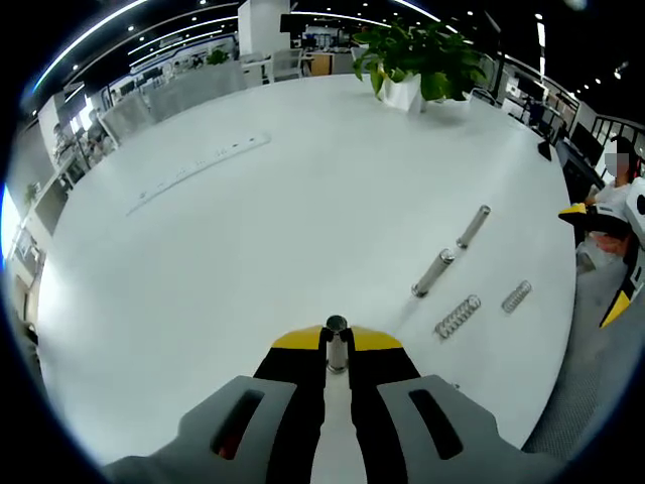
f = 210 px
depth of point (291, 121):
16.7 in
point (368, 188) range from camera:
10.7 in
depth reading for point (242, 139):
14.6 in
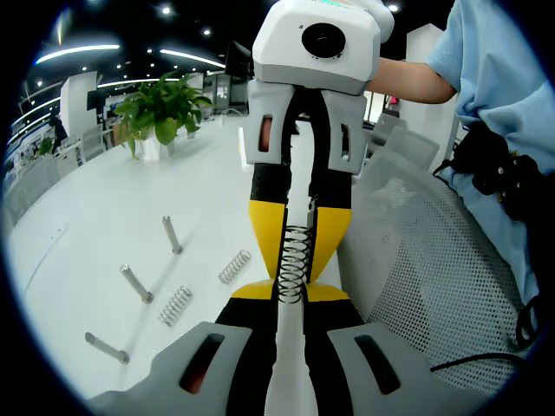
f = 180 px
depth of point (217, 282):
7.8 in
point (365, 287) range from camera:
7.9 in
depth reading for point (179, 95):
16.8 in
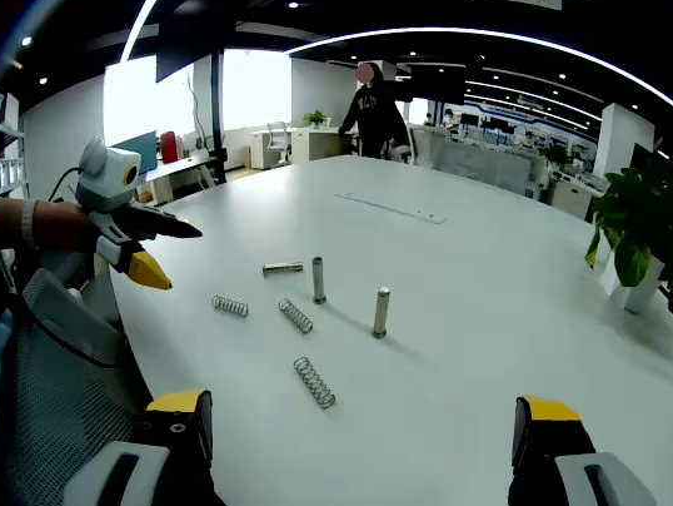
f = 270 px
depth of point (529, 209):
27.4 in
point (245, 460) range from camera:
5.9 in
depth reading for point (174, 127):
126.6 in
